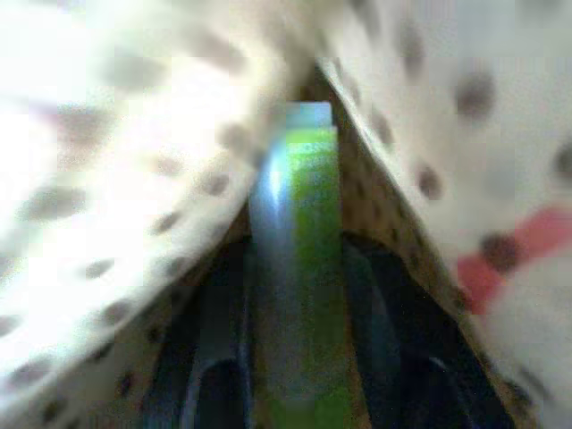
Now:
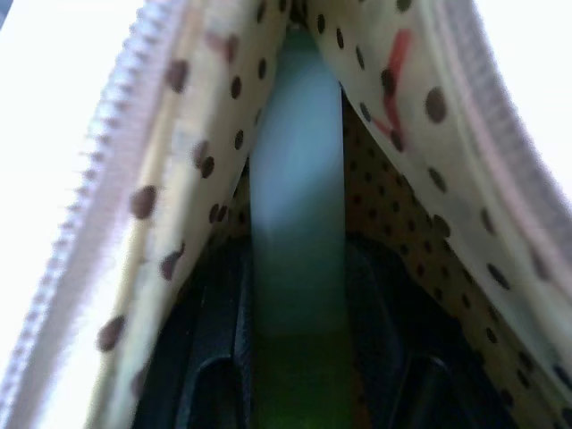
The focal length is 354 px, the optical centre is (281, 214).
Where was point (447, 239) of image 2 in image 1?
on the gripper
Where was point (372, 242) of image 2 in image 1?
on the gripper
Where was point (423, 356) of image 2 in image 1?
on the gripper
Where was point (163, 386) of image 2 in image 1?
on the gripper
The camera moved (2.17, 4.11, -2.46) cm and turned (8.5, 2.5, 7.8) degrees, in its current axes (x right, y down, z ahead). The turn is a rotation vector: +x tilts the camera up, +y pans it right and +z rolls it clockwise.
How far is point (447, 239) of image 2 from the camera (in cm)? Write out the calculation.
Same point in image 1: it moves with the camera, so can't triangulate
Depth by eye ≈ 6.4 cm
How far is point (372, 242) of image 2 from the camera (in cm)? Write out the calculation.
Same point in image 1: it moves with the camera, so can't triangulate
Depth by eye ≈ 8.3 cm
